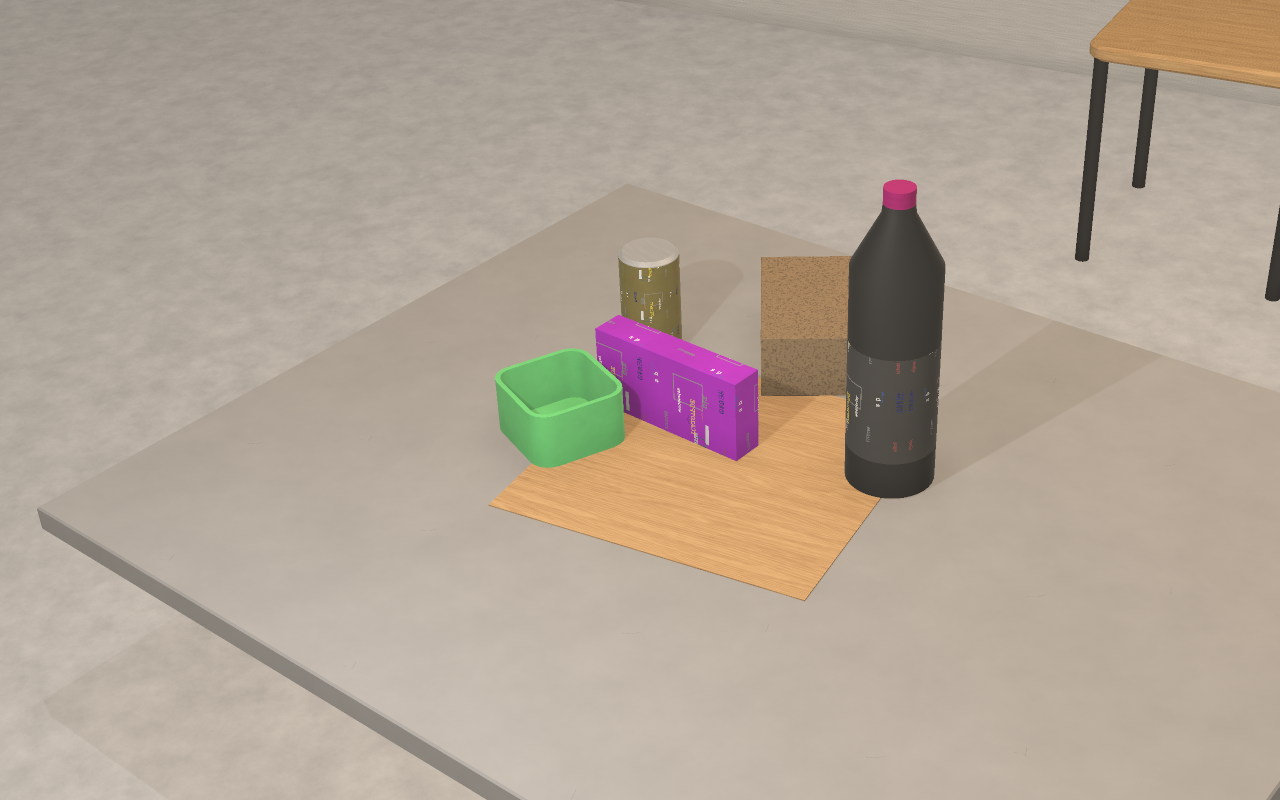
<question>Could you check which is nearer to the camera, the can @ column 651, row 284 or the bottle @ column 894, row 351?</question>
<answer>bottle</answer>
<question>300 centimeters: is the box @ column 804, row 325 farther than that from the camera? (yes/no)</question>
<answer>no</answer>
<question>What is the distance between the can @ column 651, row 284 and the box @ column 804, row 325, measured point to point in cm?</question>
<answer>17</answer>
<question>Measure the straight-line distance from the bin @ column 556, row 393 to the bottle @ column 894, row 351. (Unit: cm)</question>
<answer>41</answer>
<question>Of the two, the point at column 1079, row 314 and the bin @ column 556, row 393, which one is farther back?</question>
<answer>point at column 1079, row 314</answer>
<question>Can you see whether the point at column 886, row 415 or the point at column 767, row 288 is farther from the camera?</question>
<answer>point at column 767, row 288</answer>
